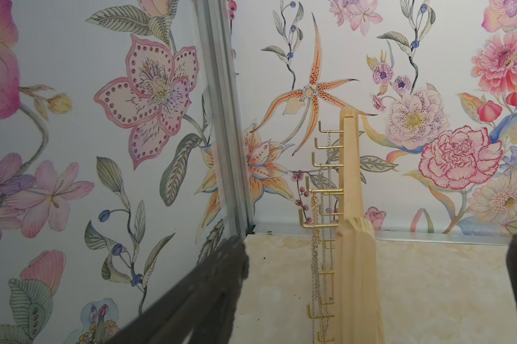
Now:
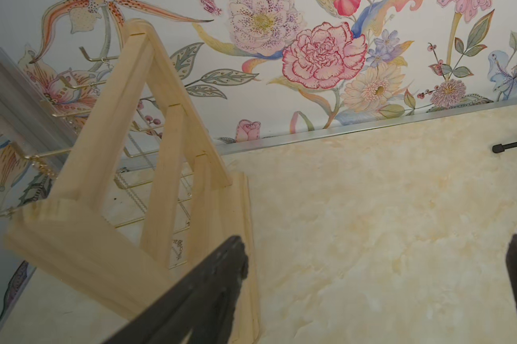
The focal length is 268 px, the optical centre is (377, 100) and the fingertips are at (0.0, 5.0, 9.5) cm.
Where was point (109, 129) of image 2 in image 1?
[356, 178]
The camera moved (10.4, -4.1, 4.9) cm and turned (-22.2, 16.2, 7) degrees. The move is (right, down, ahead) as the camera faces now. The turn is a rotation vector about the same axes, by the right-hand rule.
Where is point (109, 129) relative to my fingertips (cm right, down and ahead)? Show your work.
In image 1: (356, 178)
Lens distortion: small
Corrected for the turn = (356, 178) rotated by (22.2, -16.2, -7) degrees = (281, 80)
Parallax in x = 281 − 109 = 172 px
Pixels from centre = 281 − 377 = -96 px
Depth = (focal length × move right − pixels from centre × move ahead) ÷ parallax = (268 × 10.4 − (-96) × 4.9) ÷ 172 = (2787.2 − (-470.4)) ÷ 172 = 3257.6 ÷ 172 = 18.9 cm
Right of the camera = (x − centre x) × depth ÷ focal length = (109 − 377) × 18.9 ÷ 268 = -18.9 cm
Down from the camera = (y − centre y) × depth ÷ focal length = (129 − 100) × 18.9 ÷ 268 = 2.0 cm
Offset = (right, down, depth) − fingertips = (-18.9, 2.0, 18.9) − (0.0, 5.0, 9.5) = (-18.9, -3.0, 9.4) cm
Between the fingers? no
